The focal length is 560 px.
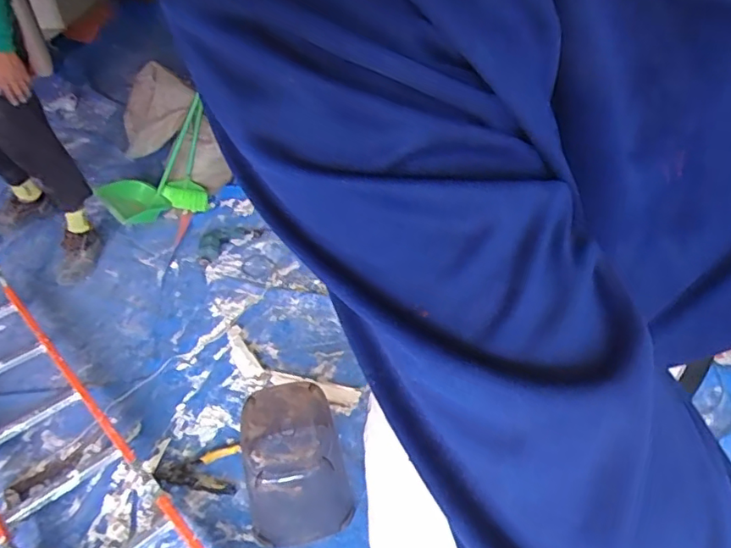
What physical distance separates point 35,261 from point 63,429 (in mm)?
1007

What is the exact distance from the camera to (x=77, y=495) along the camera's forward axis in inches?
59.05

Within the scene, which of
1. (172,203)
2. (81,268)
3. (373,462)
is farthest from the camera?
(172,203)

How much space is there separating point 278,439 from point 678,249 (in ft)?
4.652

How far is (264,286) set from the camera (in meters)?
2.223

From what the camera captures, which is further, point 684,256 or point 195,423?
point 195,423

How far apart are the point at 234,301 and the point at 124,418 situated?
597 mm

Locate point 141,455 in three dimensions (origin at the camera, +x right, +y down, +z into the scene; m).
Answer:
(-0.613, 0.498, 1.555)

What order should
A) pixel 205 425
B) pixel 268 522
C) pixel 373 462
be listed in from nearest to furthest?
pixel 373 462, pixel 268 522, pixel 205 425

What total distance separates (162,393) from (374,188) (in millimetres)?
1820

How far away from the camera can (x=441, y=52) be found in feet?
0.543

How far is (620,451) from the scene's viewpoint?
152 mm

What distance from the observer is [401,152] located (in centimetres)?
16.7

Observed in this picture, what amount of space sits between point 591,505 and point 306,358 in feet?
5.671

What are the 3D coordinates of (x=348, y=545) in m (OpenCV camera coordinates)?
(-0.041, 0.655, 1.343)

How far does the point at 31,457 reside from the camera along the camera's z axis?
164.0cm

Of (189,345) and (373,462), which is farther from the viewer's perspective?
(189,345)

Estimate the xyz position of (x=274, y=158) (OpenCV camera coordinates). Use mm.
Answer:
(-29, -36, 179)

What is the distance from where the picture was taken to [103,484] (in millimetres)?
1521

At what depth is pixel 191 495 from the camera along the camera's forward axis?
1.485 m

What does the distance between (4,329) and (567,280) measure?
92.21 inches

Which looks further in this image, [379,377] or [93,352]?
[93,352]

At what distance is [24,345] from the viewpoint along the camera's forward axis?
2.031 m
